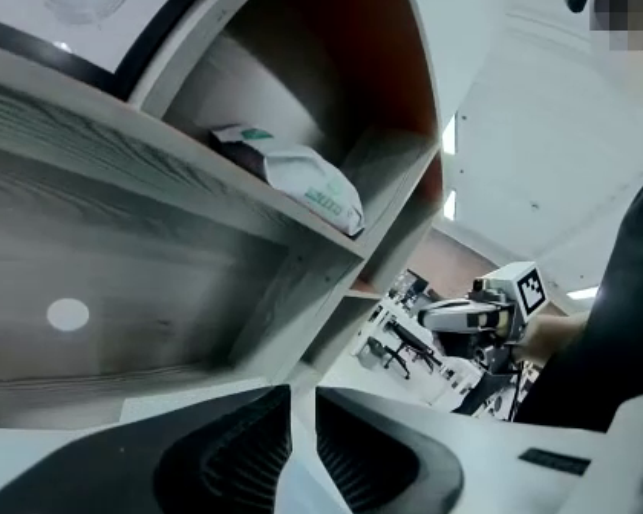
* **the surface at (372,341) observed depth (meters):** 2.519
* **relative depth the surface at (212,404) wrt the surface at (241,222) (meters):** -0.217
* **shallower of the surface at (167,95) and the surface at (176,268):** surface at (167,95)
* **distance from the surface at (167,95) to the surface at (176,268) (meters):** 0.237
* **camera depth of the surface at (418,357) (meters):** 3.510
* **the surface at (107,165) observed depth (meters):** 0.147
